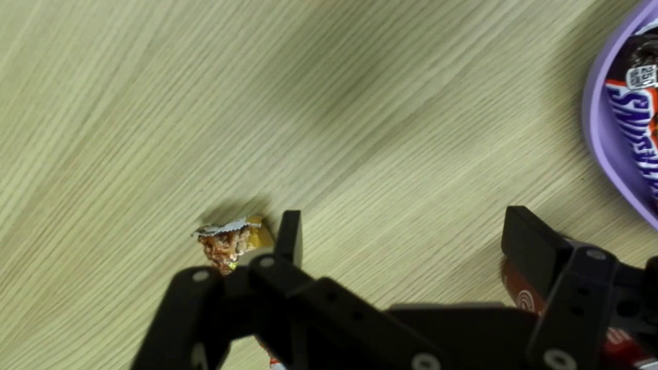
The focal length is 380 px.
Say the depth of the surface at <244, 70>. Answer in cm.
21.7 cm.
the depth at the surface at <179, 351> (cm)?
8.2 cm.
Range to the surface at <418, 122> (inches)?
8.9 in.
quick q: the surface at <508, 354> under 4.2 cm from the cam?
No.
